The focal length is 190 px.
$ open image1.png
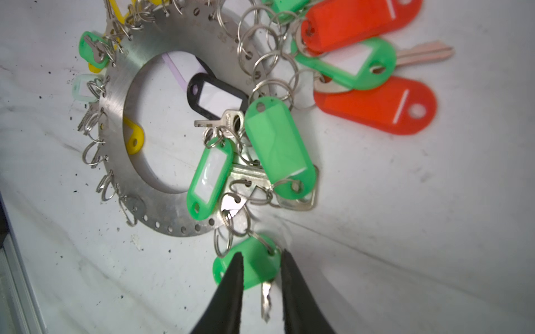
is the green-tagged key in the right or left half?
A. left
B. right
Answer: A. left
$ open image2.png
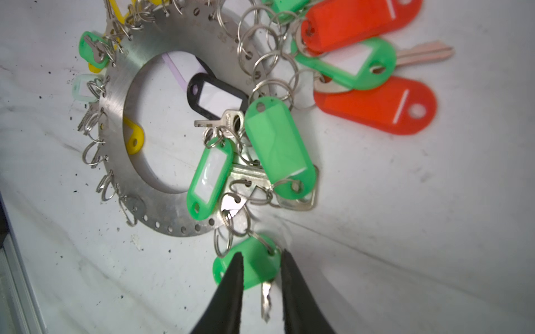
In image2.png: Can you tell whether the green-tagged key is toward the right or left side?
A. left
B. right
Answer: A. left
